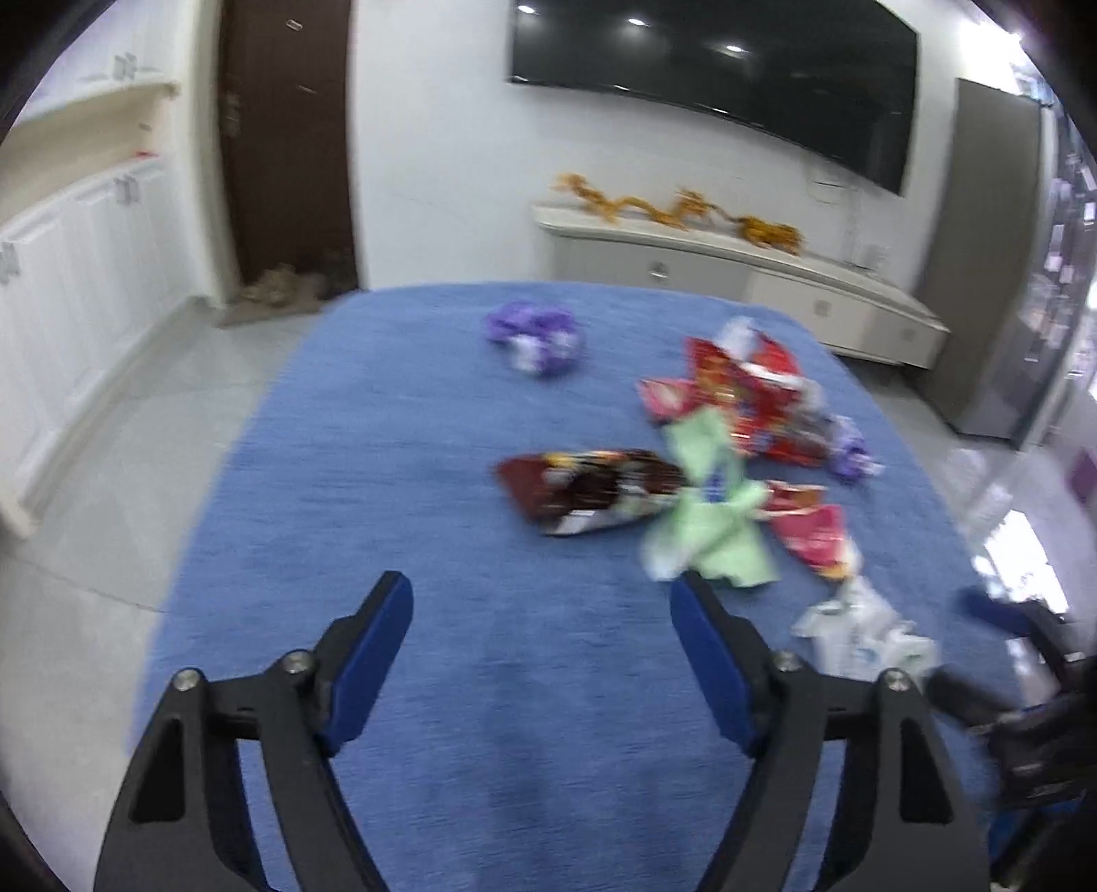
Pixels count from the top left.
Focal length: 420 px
For the dark brown wrapper near (589,487), the width is 0.043 m.
Of the blue-covered table near (411,480) and the low TV cabinet near (754,274), the camera is farther from the low TV cabinet.
The longest visible dimension of the dark brown wrapper near (589,487) is 0.095 m.
Comparing how far the dark brown wrapper near (589,487) and the purple wrapper near (531,333) are from the camera, the nearer is the dark brown wrapper.
The estimated depth of the green paper near (706,521) from the camera is 0.204 m.
Taking depth into account, the dark brown wrapper near (589,487) and the low TV cabinet near (754,274) are 1.228 m apart.
